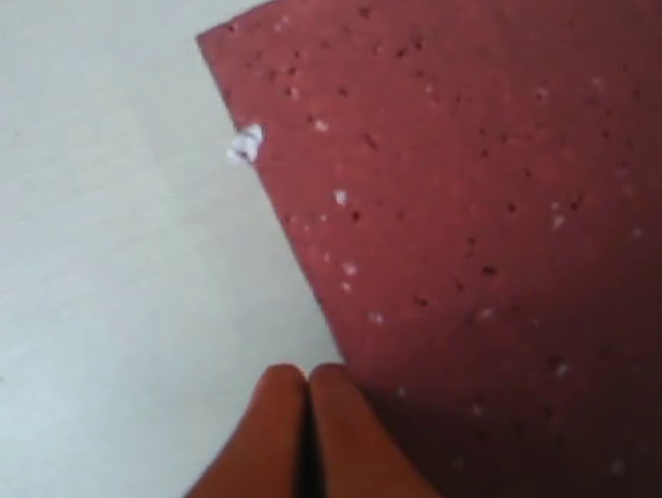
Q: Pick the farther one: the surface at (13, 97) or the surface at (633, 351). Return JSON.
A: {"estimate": "surface at (13, 97)"}
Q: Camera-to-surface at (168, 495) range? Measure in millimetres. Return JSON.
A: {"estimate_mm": 158}
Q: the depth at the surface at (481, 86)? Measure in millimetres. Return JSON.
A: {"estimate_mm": 117}
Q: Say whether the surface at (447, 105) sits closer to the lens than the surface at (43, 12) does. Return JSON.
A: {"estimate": true}
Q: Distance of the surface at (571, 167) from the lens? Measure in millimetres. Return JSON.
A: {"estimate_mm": 116}
